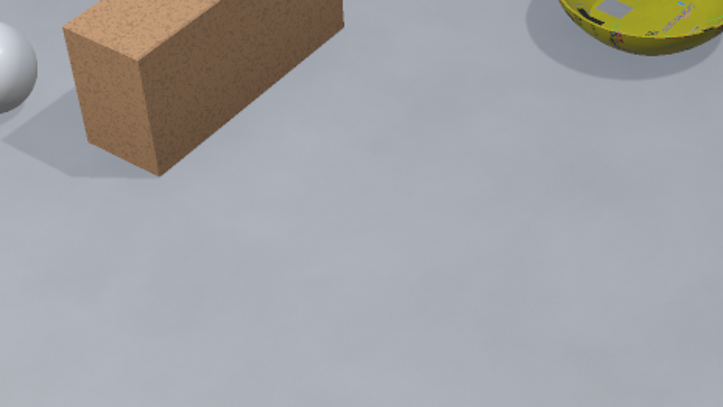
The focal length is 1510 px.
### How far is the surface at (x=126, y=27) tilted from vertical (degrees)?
90

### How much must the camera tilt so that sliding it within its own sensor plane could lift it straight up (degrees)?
42

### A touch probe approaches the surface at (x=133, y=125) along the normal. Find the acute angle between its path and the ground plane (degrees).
0

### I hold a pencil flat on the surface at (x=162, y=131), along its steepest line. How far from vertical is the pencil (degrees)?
0

